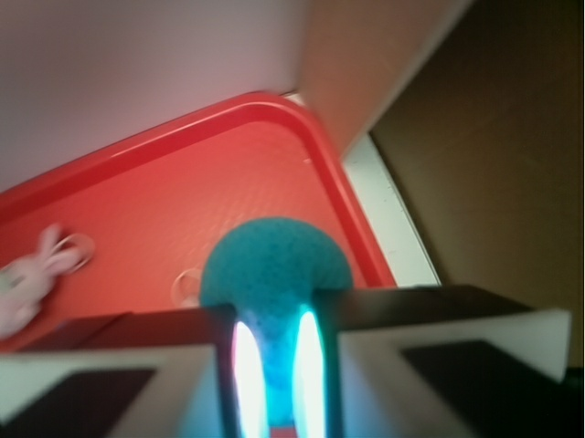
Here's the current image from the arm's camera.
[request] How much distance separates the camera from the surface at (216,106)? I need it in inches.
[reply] 11.2 inches
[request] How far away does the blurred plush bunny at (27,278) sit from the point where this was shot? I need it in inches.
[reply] 9.4 inches
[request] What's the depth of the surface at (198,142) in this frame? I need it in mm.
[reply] 291 millimeters
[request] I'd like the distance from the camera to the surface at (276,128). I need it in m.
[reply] 0.297 meters
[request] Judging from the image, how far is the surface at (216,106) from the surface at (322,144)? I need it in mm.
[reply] 107 millimeters
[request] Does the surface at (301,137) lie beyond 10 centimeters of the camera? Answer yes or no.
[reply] yes
